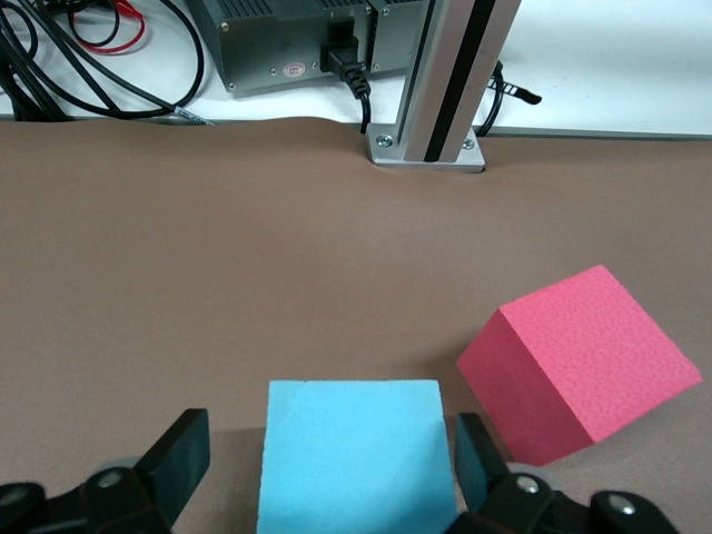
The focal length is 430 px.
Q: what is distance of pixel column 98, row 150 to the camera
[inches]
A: About 10.8 in.
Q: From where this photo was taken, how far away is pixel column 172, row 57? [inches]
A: About 14.2 in.
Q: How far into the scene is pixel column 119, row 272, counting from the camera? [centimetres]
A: About 23.1 cm.
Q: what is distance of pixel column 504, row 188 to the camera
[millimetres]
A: About 300 mm.
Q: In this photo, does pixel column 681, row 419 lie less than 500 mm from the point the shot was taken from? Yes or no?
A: Yes.
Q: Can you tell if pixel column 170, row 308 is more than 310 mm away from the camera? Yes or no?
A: No.
